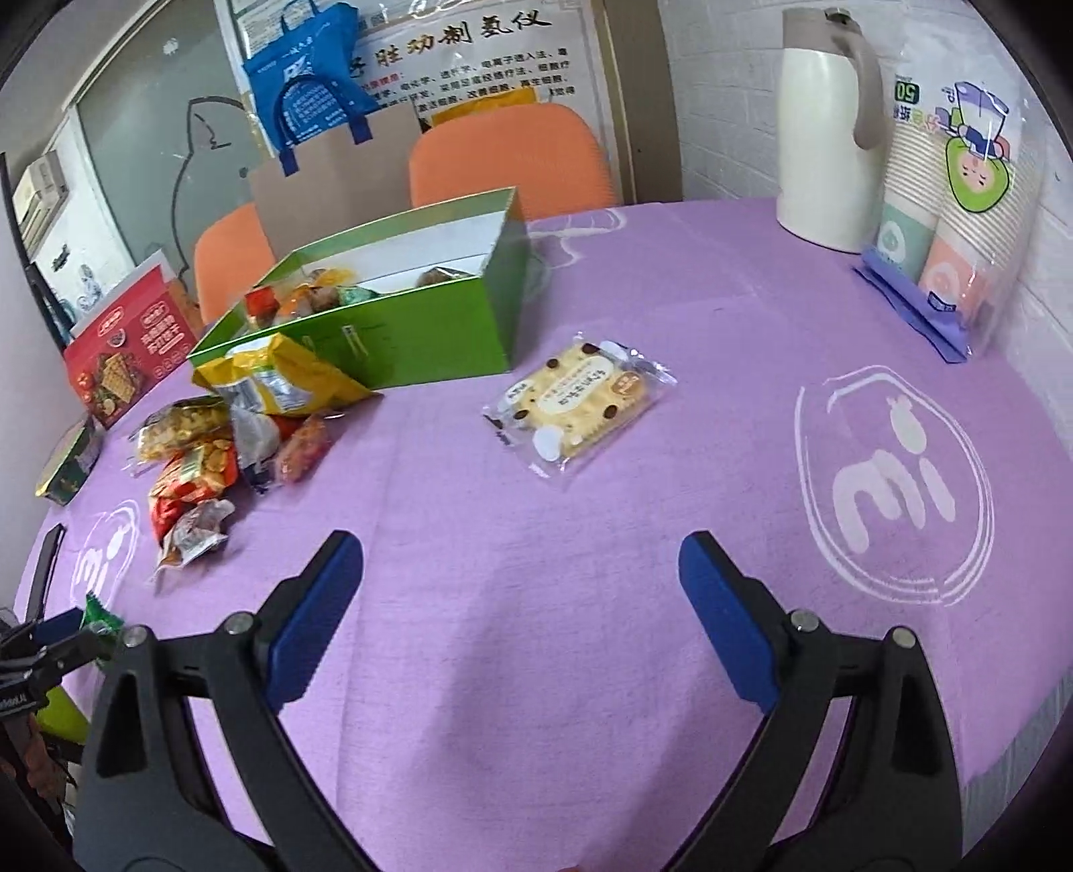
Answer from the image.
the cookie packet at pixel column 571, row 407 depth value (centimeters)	20.8
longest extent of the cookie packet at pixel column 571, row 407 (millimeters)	89
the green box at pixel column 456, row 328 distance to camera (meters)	0.236
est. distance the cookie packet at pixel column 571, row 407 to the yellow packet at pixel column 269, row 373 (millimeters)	176
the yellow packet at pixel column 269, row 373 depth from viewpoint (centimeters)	21.3
